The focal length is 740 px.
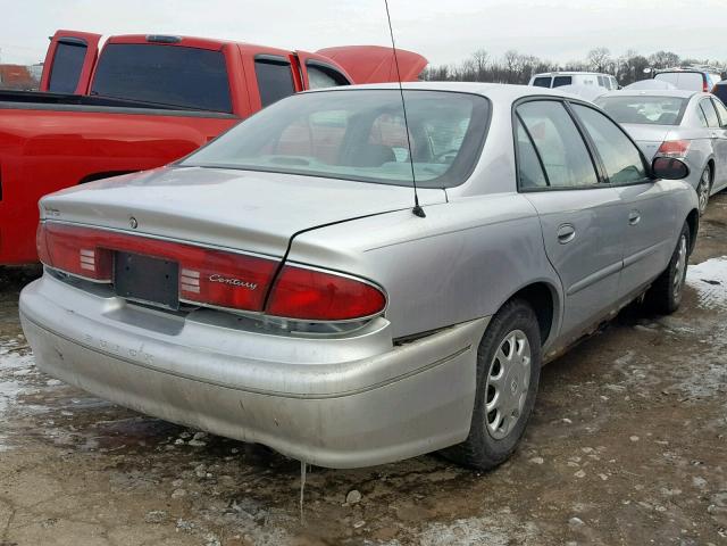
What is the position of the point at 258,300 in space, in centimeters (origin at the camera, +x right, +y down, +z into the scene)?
(-31, 8, 221)

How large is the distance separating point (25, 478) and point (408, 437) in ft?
4.76

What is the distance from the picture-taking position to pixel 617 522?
2582 mm

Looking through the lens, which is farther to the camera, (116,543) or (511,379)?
(511,379)

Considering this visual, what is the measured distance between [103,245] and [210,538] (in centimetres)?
105

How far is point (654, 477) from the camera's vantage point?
2906 mm

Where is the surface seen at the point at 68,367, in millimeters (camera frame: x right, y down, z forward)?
(-1066, 343, 2674)

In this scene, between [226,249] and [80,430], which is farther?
[80,430]

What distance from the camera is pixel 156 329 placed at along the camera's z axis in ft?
7.93

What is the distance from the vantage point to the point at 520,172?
307 cm

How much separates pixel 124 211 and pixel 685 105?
792cm

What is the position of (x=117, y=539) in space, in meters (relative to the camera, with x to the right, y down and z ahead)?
(-0.79, 0.86, 2.38)

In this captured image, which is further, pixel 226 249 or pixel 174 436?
pixel 174 436

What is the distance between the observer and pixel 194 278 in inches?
91.2

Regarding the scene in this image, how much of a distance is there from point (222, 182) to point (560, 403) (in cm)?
201

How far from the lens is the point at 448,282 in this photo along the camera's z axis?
2408 millimetres

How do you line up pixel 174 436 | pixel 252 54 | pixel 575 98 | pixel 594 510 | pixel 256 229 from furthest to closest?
1. pixel 252 54
2. pixel 575 98
3. pixel 174 436
4. pixel 594 510
5. pixel 256 229

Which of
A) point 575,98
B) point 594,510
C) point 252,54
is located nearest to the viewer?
point 594,510

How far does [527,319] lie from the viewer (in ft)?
9.66

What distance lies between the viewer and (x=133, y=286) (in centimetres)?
251

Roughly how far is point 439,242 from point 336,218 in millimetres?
354

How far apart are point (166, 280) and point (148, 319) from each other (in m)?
0.16

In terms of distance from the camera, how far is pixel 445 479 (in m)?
2.84
